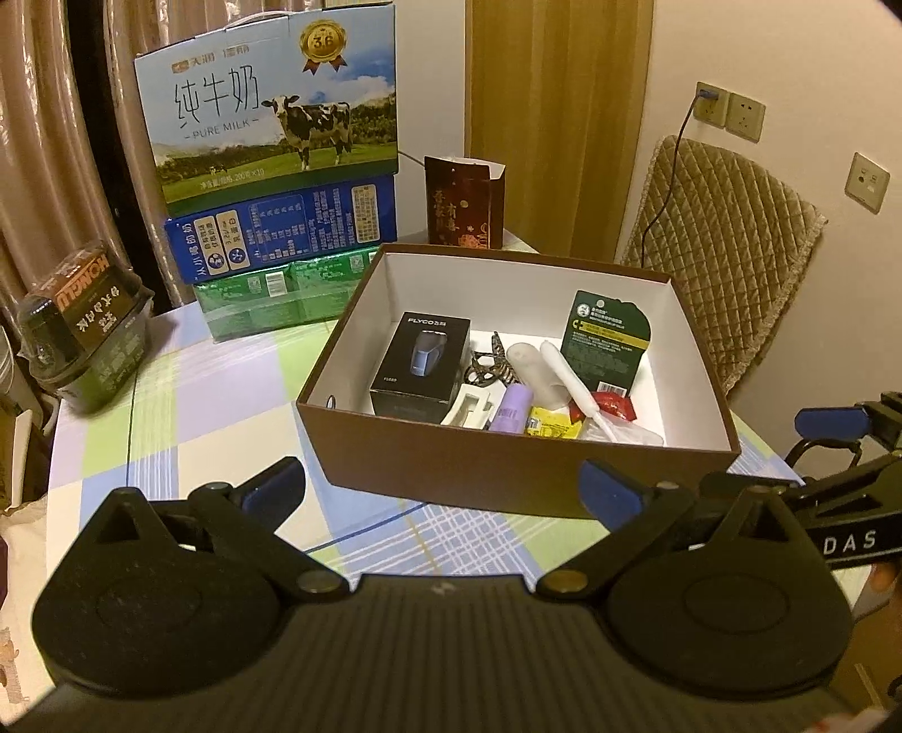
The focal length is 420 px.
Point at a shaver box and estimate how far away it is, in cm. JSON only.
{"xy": [427, 357], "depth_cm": 44.2}
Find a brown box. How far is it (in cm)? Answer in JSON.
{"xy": [518, 296], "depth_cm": 49.2}
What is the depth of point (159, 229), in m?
1.138
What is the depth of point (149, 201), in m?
1.063
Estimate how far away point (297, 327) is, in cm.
55.1
